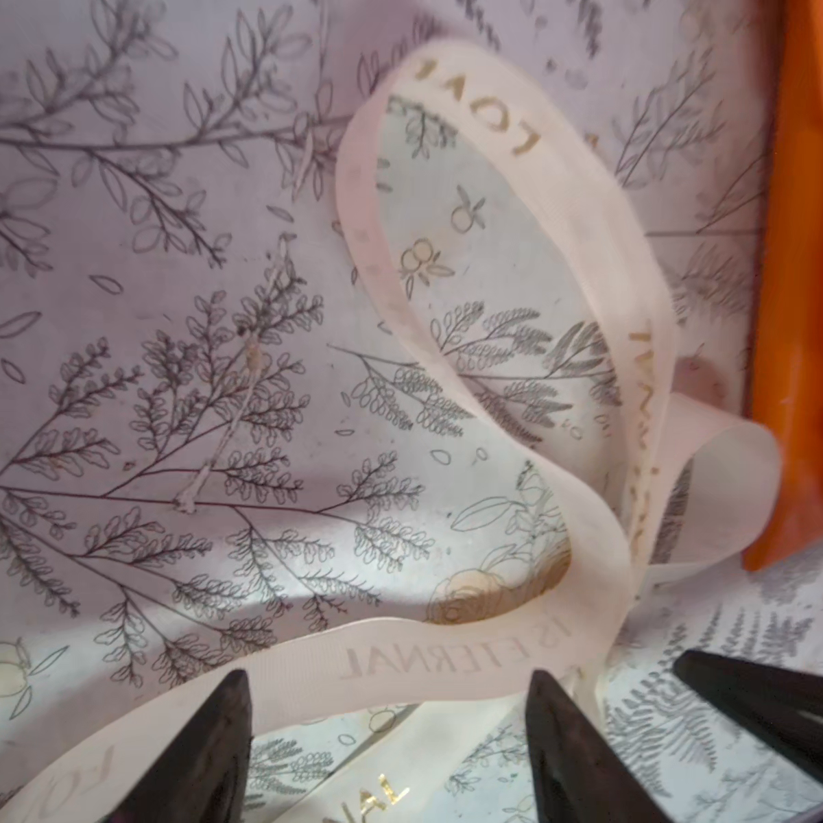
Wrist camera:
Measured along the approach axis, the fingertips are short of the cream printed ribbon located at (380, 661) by 2.5 cm.
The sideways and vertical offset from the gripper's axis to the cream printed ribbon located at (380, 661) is 0.2 cm left and 2.1 cm down.
